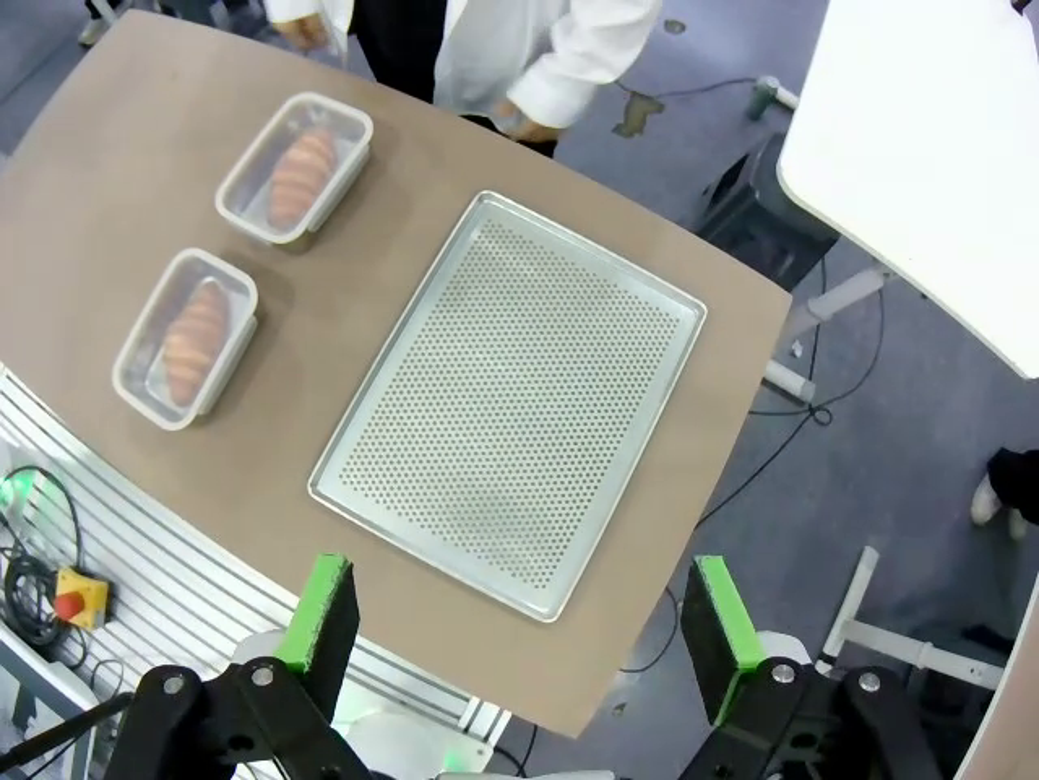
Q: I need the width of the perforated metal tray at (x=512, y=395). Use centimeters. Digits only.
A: 31.0
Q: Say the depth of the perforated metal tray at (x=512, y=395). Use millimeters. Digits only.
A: 647
